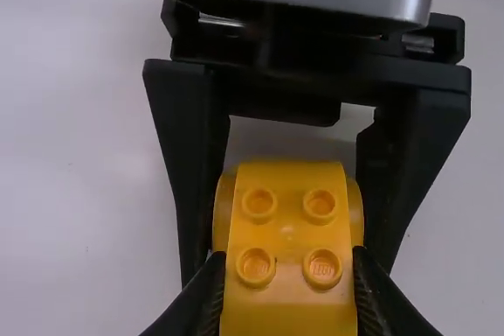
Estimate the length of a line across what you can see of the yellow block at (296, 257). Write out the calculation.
Actual size ≈ 3.1 cm
Endpoints: (227, 257), (351, 257)
Apparent size = 351 - 227 = 124 px
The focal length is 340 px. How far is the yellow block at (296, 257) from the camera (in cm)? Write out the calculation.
Distance from the camera = focal length · actual size / apparent size = 340 · 3.1 / 124 = 8.5 cm
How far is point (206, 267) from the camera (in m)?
0.081
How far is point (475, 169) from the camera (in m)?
0.178
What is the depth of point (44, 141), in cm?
16.7
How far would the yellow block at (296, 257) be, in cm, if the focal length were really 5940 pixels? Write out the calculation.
Distance from the camera = focal length · actual size / apparent size = 5940 · 3.1 / 124 = 148.5 cm
